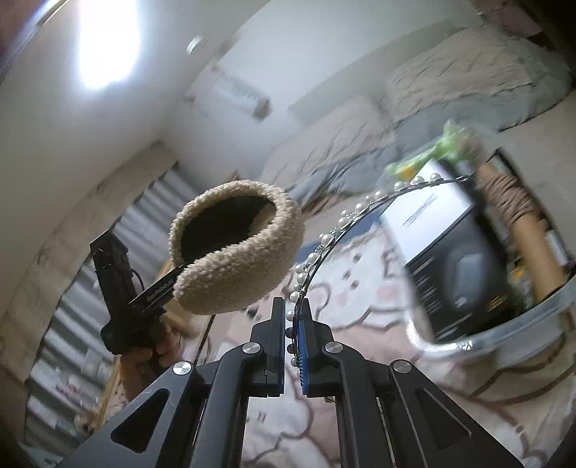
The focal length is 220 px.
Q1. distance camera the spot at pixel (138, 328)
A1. It's roughly 18.6 centimeters from the lens.

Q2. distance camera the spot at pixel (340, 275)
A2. It's roughly 58.5 centimeters from the lens.

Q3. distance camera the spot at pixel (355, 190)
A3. It's roughly 80.8 centimeters from the lens.

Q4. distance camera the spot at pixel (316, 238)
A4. It's roughly 81.7 centimeters from the lens.

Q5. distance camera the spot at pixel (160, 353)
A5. It's roughly 20.5 centimeters from the lens.

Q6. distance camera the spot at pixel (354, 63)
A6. It's roughly 80.6 centimeters from the lens.

